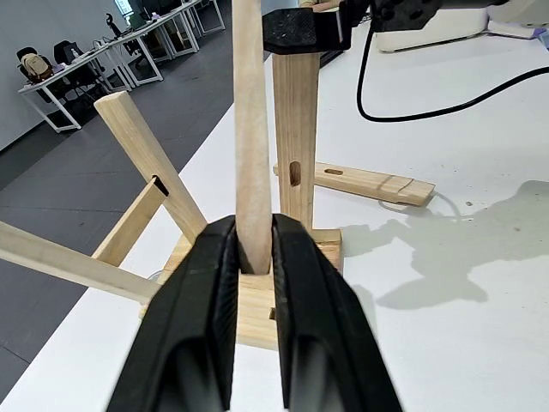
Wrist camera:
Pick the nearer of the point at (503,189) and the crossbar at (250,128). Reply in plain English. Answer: Between the point at (503,189) and the crossbar at (250,128), the one more in the foreground is the crossbar at (250,128).
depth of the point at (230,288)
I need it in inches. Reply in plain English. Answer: The range from the camera to the point at (230,288) is 2.9 in.
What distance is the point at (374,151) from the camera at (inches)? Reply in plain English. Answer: The estimated depth of the point at (374,151) from the camera is 17.7 in.
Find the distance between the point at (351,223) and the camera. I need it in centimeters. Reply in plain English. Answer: The depth of the point at (351,223) is 36.0 cm.
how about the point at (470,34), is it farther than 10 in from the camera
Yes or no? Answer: Yes
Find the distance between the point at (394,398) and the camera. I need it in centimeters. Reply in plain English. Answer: Measured from the camera, the point at (394,398) is 4.6 cm away.
